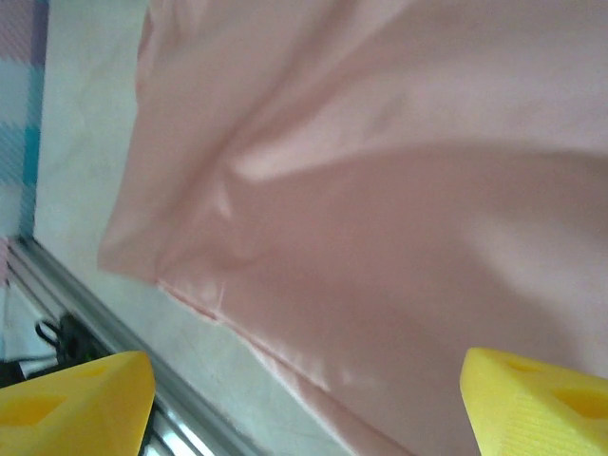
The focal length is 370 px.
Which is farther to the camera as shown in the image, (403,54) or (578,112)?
(403,54)

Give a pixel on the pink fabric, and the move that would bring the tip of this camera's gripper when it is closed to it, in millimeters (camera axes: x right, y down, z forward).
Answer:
(379, 190), offset (44, -57, 119)

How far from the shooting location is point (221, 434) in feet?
1.001

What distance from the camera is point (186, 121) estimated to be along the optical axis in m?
0.300

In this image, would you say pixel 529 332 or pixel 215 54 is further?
pixel 215 54

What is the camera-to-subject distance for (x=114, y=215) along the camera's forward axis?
0.378m

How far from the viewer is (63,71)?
43.5cm

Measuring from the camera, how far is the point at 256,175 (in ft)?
0.870

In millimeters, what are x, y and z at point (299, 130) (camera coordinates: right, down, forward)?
(0, -64, 241)

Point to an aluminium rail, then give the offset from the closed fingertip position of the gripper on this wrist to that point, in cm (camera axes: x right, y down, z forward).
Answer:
[95,324], offset (-23.7, 7.5, 33.6)

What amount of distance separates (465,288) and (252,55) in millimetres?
205

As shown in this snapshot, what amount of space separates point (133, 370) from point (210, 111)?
238mm

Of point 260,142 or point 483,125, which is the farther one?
point 260,142

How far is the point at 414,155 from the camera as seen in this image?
7.81 inches

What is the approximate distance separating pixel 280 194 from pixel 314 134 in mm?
46

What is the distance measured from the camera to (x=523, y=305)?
17.2 cm

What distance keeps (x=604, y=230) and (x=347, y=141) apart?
131 mm

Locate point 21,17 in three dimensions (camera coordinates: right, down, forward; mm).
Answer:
(-373, -284, 498)

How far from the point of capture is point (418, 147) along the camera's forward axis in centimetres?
19.7
